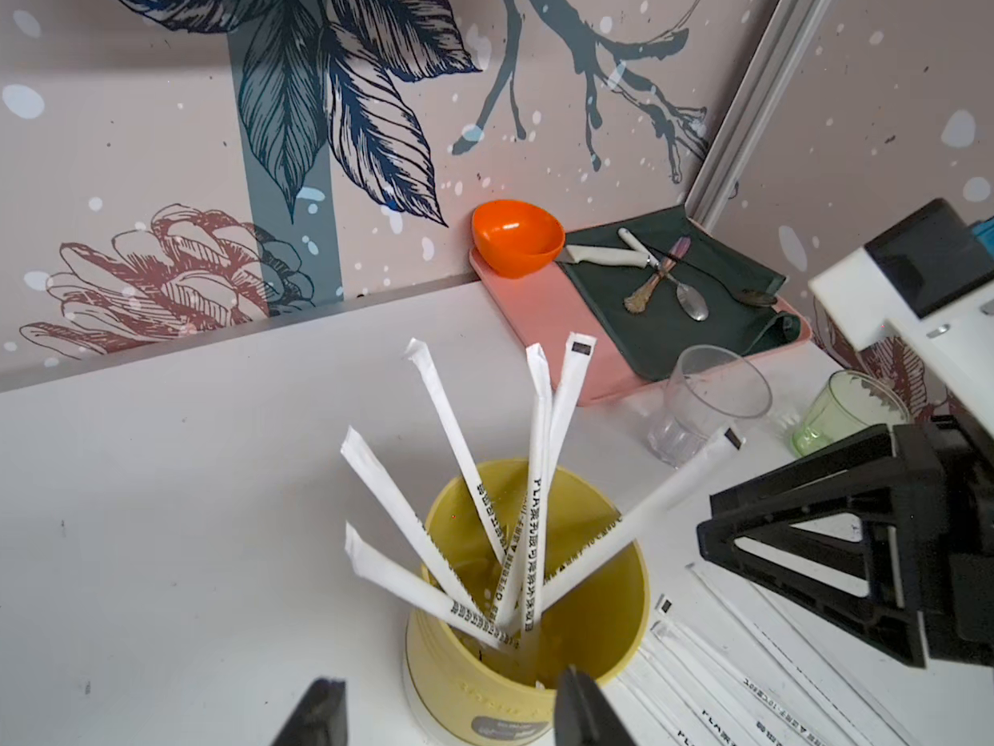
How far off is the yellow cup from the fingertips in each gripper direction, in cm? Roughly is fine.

2 cm right / 16 cm down / 10 cm forward.

